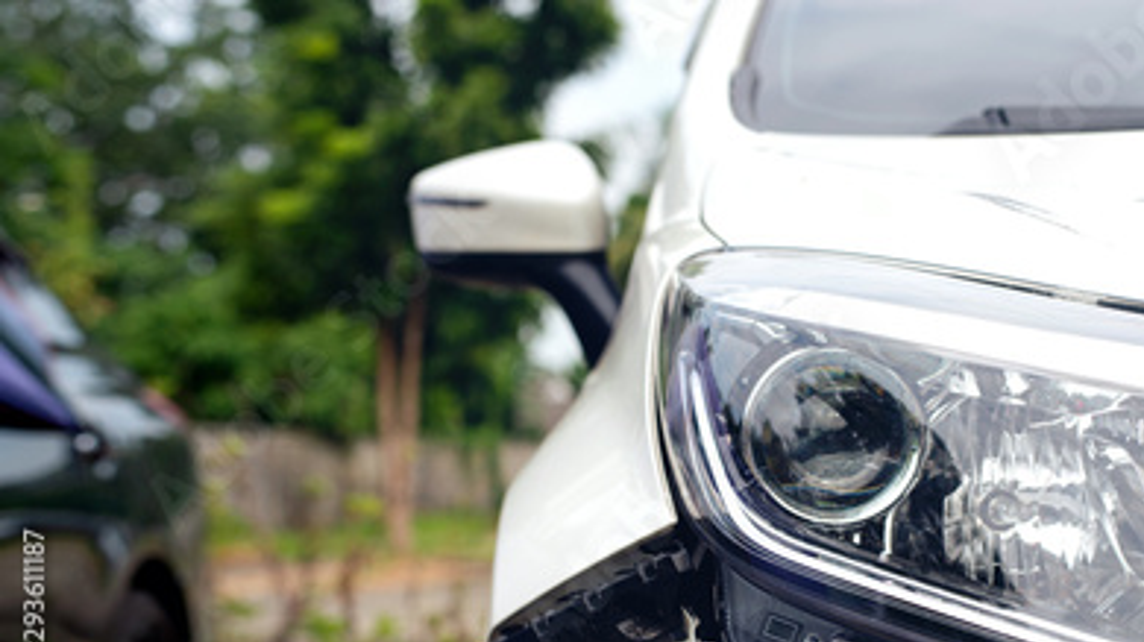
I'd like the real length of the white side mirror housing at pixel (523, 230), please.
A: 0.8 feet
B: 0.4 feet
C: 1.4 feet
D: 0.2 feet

A

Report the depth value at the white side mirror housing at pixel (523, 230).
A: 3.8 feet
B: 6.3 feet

B

